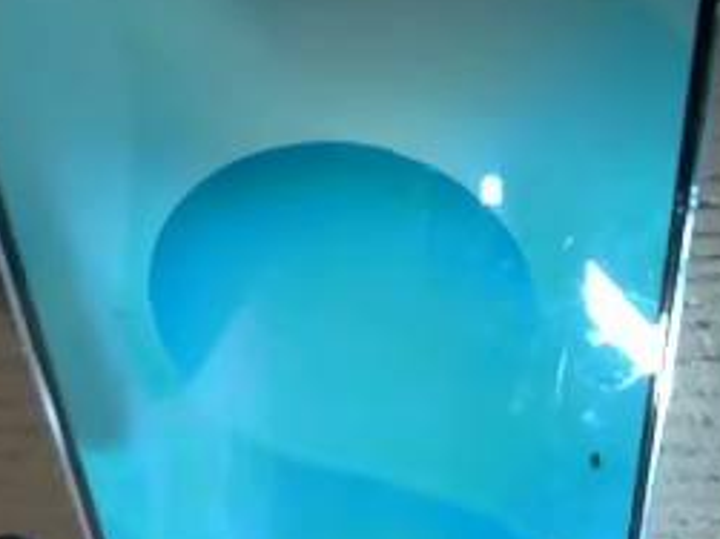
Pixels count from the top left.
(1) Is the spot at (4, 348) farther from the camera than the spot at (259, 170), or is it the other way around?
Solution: the spot at (4, 348)
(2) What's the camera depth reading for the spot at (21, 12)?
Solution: 8.6 centimetres
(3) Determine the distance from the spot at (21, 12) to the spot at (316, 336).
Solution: 4.1 centimetres
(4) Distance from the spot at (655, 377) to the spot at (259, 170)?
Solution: 4.7 centimetres
